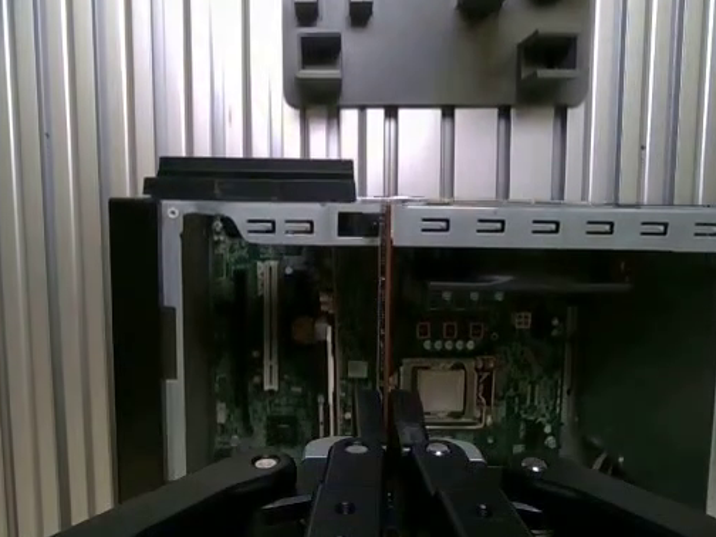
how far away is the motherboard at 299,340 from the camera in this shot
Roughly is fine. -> 38 cm
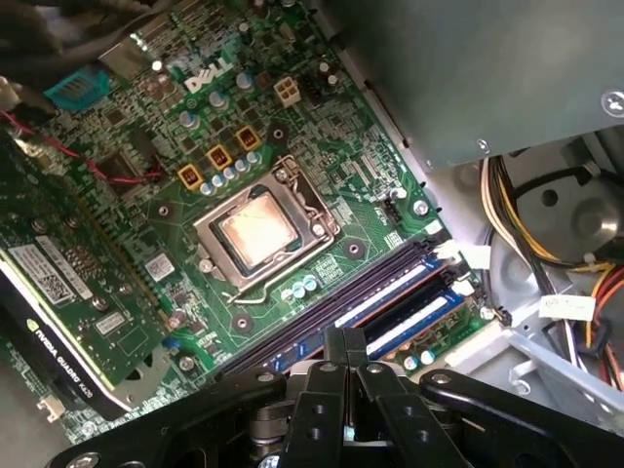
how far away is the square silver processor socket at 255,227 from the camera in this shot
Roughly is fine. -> 21 cm
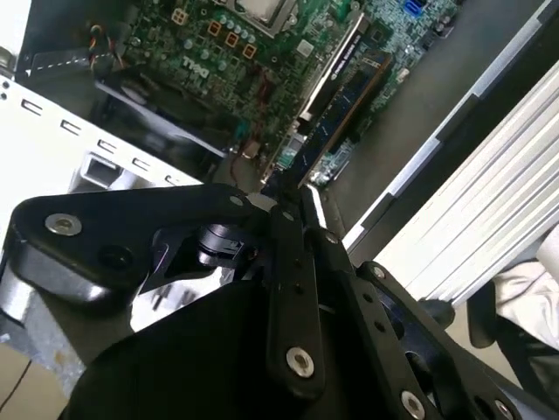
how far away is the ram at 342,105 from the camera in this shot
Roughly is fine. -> 15 cm
